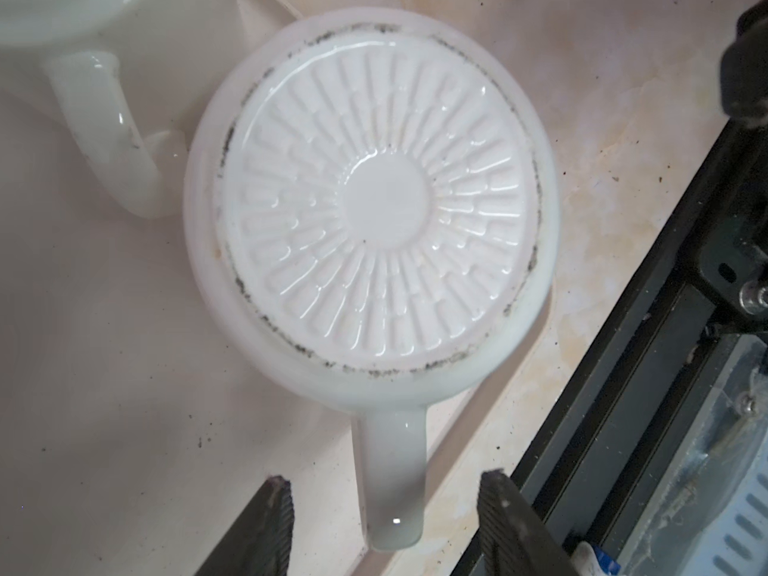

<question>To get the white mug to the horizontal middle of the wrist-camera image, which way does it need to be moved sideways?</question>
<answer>right</answer>
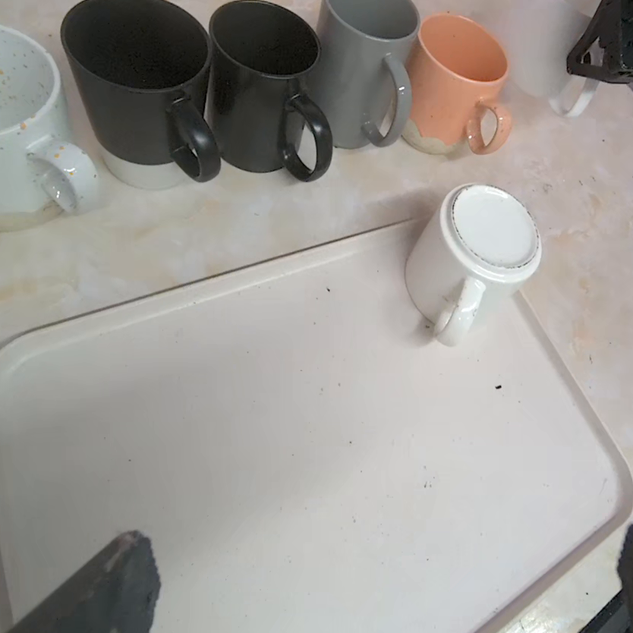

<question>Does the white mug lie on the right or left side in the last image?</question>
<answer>right</answer>
